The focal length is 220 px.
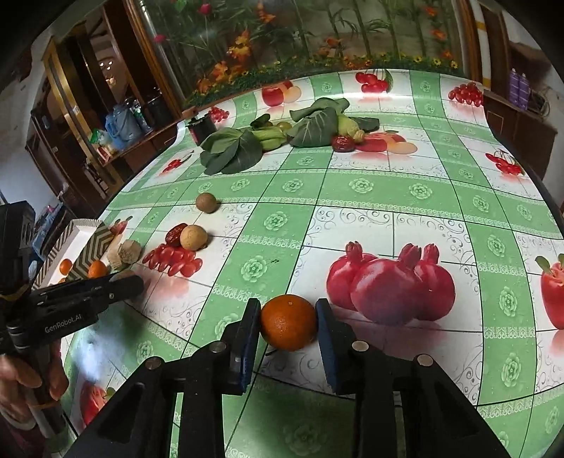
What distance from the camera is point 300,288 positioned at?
0.465 feet

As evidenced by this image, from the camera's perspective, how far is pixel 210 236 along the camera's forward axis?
19.8cm

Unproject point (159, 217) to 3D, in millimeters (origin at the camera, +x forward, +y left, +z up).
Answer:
(258, 169, 45)

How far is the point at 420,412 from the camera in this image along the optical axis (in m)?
0.043

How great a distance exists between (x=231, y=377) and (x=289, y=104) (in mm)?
465

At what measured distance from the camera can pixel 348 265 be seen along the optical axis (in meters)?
0.143

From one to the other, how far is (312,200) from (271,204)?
0.039 meters

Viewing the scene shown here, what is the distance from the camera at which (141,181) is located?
15.85 inches

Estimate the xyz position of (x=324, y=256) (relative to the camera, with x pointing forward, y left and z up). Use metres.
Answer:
(0.152, -0.029, -0.004)

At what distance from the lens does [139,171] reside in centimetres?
45.8

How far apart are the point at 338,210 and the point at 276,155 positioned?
146mm

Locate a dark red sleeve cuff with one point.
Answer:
(14, 431)

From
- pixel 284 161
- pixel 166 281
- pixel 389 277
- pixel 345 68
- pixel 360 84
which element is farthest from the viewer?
pixel 345 68

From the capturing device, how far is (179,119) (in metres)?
1.123

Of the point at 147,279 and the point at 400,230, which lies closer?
the point at 400,230

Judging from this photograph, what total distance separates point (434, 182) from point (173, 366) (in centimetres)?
24.4

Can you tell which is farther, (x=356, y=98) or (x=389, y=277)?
(x=356, y=98)

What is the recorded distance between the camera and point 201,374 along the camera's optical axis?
0.061m
